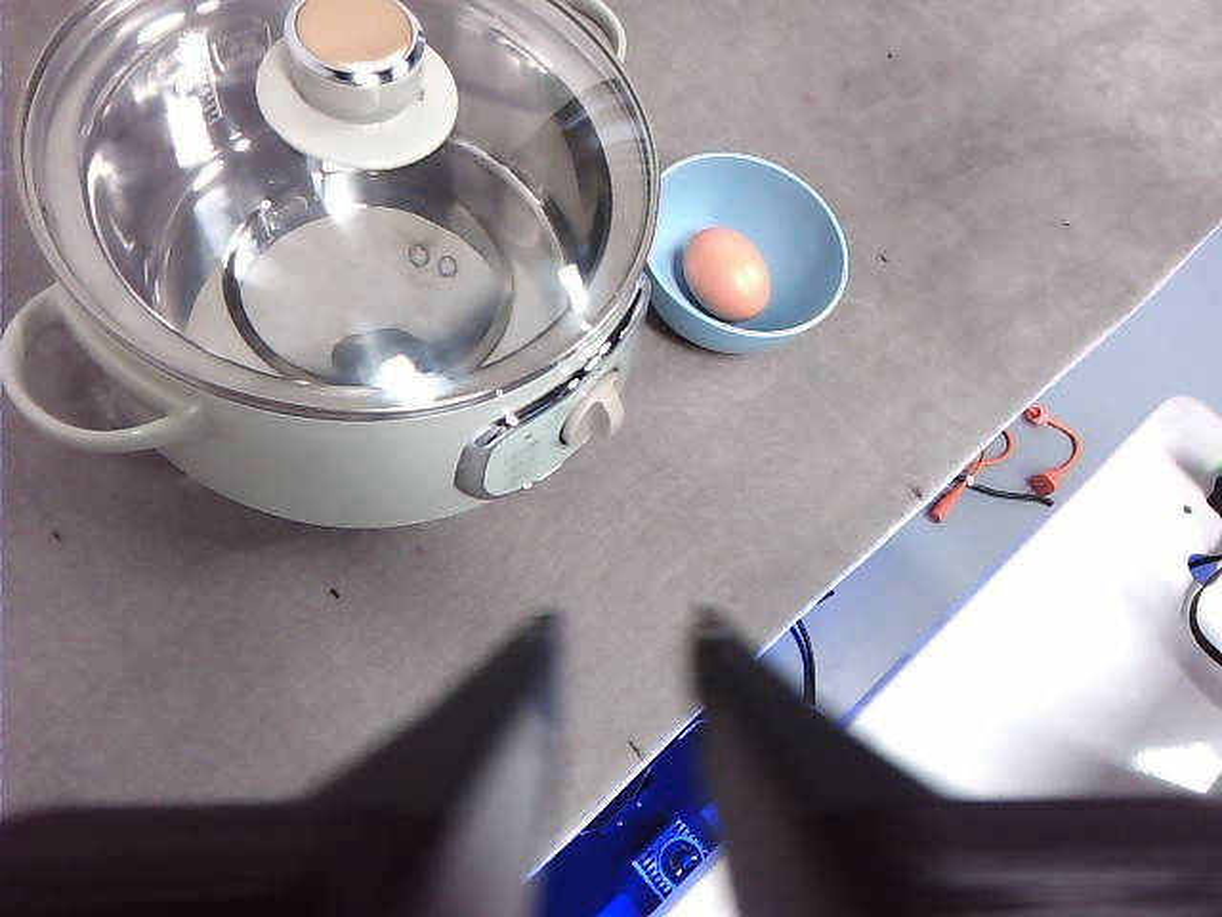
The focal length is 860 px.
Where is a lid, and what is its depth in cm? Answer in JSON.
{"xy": [291, 277], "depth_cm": 41.8}
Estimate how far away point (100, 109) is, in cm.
33.6
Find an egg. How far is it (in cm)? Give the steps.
Pixel: (728, 276)
Edges: (705, 229), (749, 318)
Apparent size = √((749 - 705)² + (318 - 229)²) = 99 px
Physical size ≈ 5.5 cm
Depth = focal length · physical size / apparent size = 860 · 5.5 / 99 = 47.8 cm
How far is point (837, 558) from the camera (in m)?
0.46
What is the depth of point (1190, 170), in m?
0.64
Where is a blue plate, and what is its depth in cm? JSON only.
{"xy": [739, 191], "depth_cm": 50.1}
